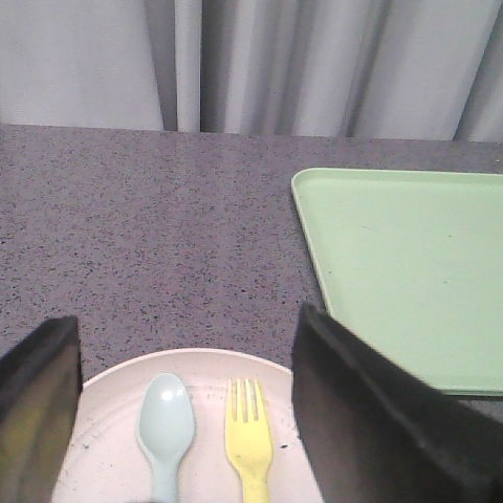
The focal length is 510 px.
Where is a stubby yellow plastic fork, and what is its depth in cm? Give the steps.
Pixel: (247, 427)
Opposite edges: (225, 441), (270, 441)
Apparent size = 270 - 225 = 45 px
Real size: about 2.5 cm
Distance from the camera = focal length * real size / apparent size = 510 * 2.5 / 45 = 28.3 cm
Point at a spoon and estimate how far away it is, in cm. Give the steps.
Pixel: (166, 427)
Opposite edges: (138, 438), (192, 438)
Apparent size = 192 - 138 = 54 px
Real size: about 3.0 cm
Distance from the camera = focal length * real size / apparent size = 510 * 3.0 / 54 = 28.3 cm
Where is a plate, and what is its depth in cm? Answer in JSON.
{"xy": [105, 466], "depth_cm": 28.5}
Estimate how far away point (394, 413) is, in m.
0.074
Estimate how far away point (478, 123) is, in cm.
62.4
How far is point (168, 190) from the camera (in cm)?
51.3
